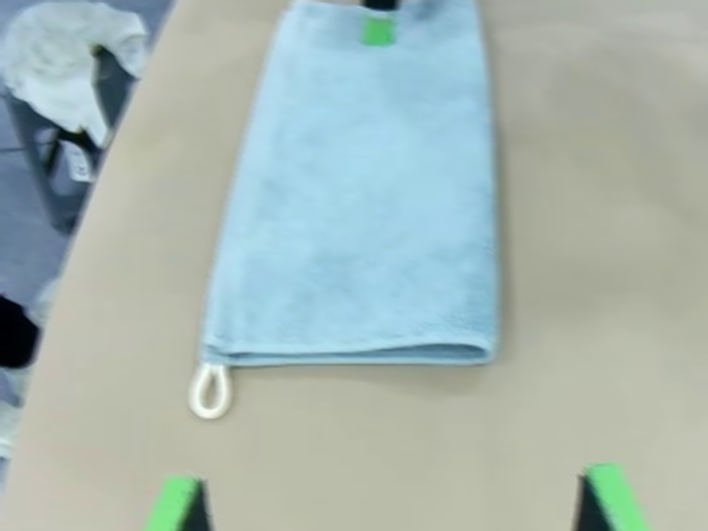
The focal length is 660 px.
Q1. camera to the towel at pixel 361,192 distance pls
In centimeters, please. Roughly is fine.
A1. Approximately 43 centimetres

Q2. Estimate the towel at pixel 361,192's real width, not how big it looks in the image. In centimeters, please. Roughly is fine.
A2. Approximately 18 centimetres

